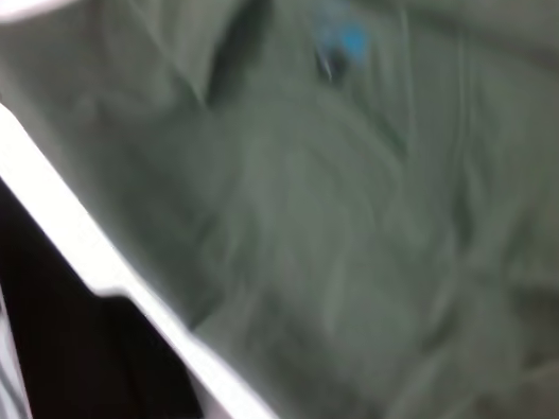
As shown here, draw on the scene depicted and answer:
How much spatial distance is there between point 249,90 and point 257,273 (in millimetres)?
105

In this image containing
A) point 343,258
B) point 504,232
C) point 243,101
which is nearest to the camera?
point 504,232

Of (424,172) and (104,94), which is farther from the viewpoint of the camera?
(104,94)

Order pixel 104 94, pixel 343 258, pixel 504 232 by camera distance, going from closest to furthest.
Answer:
pixel 504 232 → pixel 343 258 → pixel 104 94

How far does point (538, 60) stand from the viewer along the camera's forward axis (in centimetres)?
24.4

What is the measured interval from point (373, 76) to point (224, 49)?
12.1cm

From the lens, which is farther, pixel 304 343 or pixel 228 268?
pixel 228 268

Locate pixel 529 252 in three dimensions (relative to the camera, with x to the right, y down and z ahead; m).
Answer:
(0.095, 0.016, 0.244)

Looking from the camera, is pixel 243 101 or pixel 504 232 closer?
pixel 504 232

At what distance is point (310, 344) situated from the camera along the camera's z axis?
0.325m

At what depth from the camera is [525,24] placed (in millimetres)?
248

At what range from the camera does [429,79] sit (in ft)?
0.914

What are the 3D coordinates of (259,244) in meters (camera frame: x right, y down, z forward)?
(-0.011, 0.020, 0.361)

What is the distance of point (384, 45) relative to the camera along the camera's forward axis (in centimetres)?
29.8

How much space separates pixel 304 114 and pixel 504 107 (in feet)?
0.370

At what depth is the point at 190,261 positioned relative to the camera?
1.297 ft

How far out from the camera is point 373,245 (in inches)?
11.92

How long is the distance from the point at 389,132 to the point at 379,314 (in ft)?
0.277

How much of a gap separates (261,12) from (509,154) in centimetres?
17.8

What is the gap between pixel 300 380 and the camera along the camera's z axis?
1.058ft

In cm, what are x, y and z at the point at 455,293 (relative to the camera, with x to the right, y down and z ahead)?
(7.4, 3.5, 27.0)

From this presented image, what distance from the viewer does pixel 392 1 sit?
0.295m

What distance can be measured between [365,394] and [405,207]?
90 millimetres
